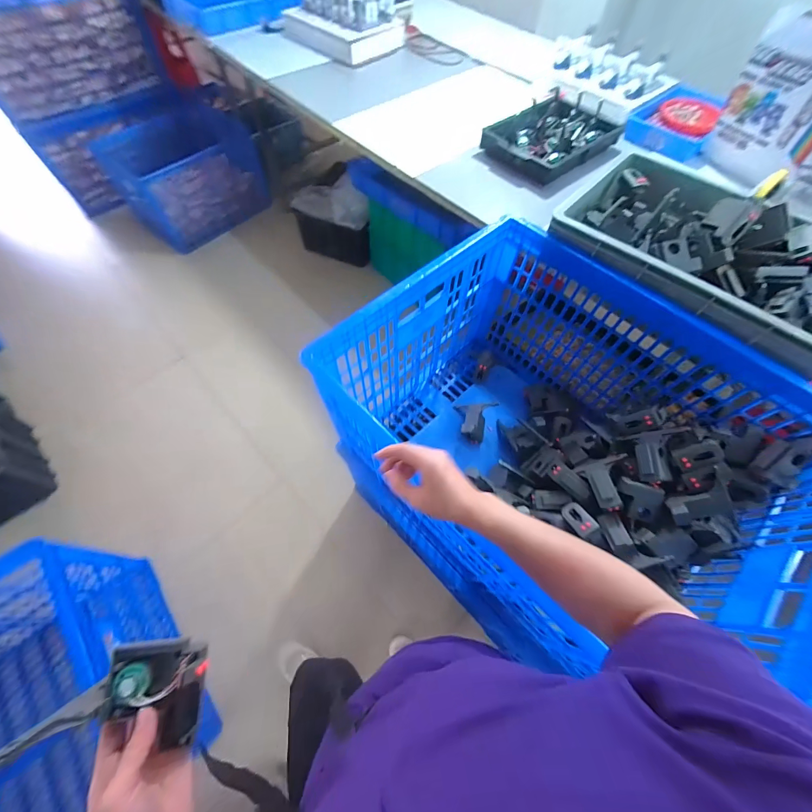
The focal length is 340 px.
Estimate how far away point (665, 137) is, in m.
1.152
